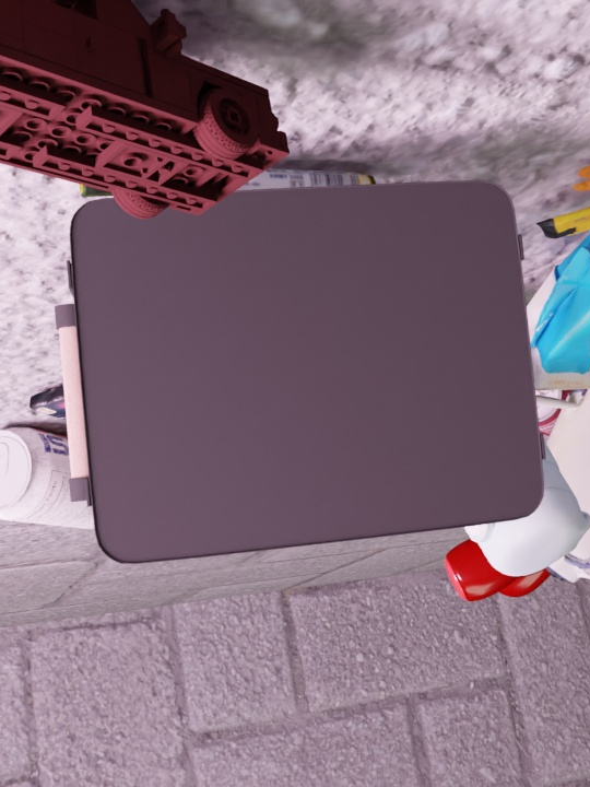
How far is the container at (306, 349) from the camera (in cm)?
51.3
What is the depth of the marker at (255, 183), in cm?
48.0
